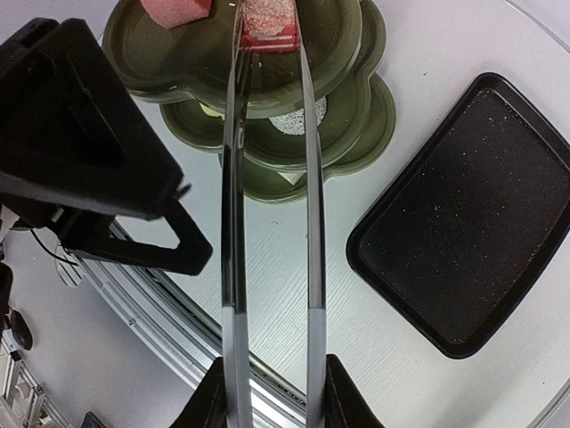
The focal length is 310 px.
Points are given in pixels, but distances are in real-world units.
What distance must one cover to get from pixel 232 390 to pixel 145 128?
3.05 inches

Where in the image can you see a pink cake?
(174, 7)

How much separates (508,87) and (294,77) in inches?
14.30

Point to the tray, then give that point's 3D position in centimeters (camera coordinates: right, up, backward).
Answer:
[463, 223], at (24.1, -1.2, -35.2)

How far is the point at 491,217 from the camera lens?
34.2 cm

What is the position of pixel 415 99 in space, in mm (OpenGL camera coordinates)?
(186, 157, -370)

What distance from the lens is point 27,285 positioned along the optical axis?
1.759 ft

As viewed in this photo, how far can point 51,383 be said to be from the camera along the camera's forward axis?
51.6cm

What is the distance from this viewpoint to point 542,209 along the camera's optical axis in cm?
32.1

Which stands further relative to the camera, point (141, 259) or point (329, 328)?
point (329, 328)

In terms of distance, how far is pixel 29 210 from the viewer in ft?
0.34

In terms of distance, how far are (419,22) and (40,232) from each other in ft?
2.66

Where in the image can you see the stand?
(334, 53)

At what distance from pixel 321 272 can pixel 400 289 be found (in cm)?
32.7

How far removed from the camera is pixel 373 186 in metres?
0.38

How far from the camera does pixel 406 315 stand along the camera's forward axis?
0.35 metres

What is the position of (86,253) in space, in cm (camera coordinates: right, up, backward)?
(-9.2, -1.9, -12.7)

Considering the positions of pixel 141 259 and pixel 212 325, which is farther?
pixel 212 325

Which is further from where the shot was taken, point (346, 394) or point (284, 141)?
point (284, 141)

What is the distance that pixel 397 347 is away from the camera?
367 mm

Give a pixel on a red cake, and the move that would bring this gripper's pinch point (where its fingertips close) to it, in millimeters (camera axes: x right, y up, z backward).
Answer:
(267, 22), offset (-5, 149, -41)
